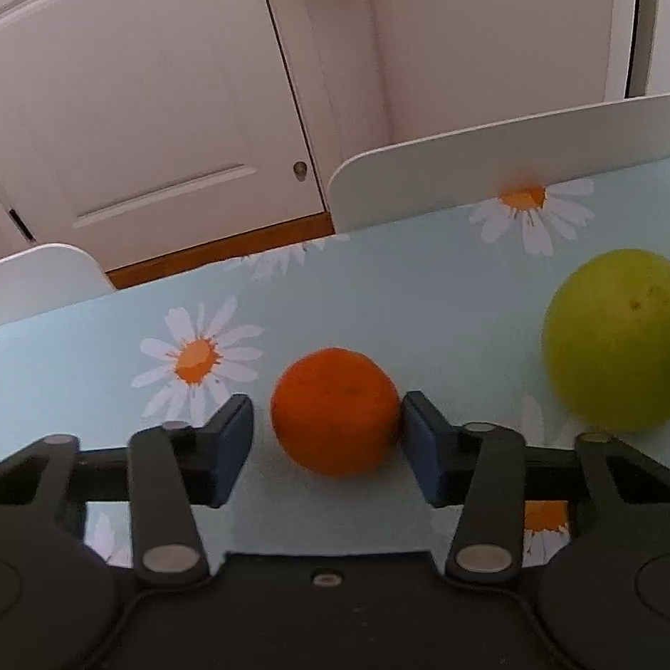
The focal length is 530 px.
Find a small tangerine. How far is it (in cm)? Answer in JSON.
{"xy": [335, 410], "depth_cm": 14.4}
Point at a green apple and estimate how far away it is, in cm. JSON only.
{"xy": [627, 340], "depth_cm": 12.2}
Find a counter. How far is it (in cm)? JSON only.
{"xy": [405, 278], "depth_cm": 20.6}
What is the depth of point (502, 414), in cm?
16.4
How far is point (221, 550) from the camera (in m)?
0.151
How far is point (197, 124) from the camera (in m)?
1.127
